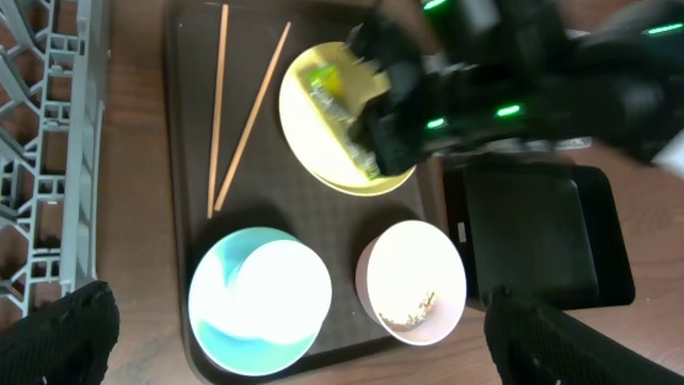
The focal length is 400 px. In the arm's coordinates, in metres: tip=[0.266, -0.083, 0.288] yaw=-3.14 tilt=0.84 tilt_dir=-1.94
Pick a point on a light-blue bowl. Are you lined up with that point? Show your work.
Light-blue bowl: pixel (247, 356)
Where the gripper would land if lowered vertically: (172, 295)
Offset right in the image ≈ 0.066 m
Offset up in the image ≈ -0.050 m
Image right, in the arm's axes = (cos(yaw), sin(yaw)) = (cos(-3.14), sin(-3.14)) = (-1.000, -0.002)
Image up, in the arm's axes = (-sin(yaw), cos(yaw)) = (0.002, -1.000)
Move = offset right · image right + offset up · image up = 0.066 · (-1.000, -0.002) + (-0.050) · (0.002, -1.000) = (-0.066, 0.050) m
Goal = tip + move = (0.266, -0.083) + (-0.066, 0.050) = (0.200, -0.033) m
Distance to move = √((-0.066)² + 0.050²) = 0.083 m
Lined up (within 0.02 m)? 0.083 ≥ 0.02, so no
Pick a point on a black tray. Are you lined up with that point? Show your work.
Black tray: pixel (279, 199)
Where the gripper would land if lowered vertically: (172, 295)
Offset right in the image ≈ 0.099 m
Offset up in the image ≈ 0.096 m
Image right, in the arm's axes = (cos(yaw), sin(yaw)) = (cos(-3.14), sin(-3.14)) = (-1.000, -0.002)
Image up, in the arm's axes = (-sin(yaw), cos(yaw)) = (0.002, -1.000)
Move = offset right · image right + offset up · image up = 0.099 · (-1.000, -0.002) + 0.096 · (0.002, -1.000) = (-0.099, -0.096) m
Goal = tip + move = (0.266, -0.083) + (-0.099, -0.096) = (0.167, -0.179) m
Distance to move = √((-0.099)² + (-0.096)²) = 0.138 m
Lined up (within 0.02 m)? 0.138 ≥ 0.02, so no
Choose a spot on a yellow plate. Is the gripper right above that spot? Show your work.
Yellow plate: pixel (318, 150)
Where the gripper would land if lowered vertically: (172, 295)
Offset right in the image ≈ 0.141 m
Offset up in the image ≈ 0.156 m
Image right, in the arm's axes = (cos(yaw), sin(yaw)) = (cos(-3.14), sin(-3.14)) = (-1.000, -0.002)
Image up, in the arm's axes = (-sin(yaw), cos(yaw)) = (0.002, -1.000)
Move = offset right · image right + offset up · image up = 0.141 · (-1.000, -0.002) + 0.156 · (0.002, -1.000) = (-0.141, -0.156) m
Goal = tip + move = (0.266, -0.083) + (-0.141, -0.156) = (0.125, -0.239) m
Distance to move = √((-0.141)² + (-0.156)²) = 0.210 m
Lined up (within 0.02 m)? 0.210 ≥ 0.02, so no
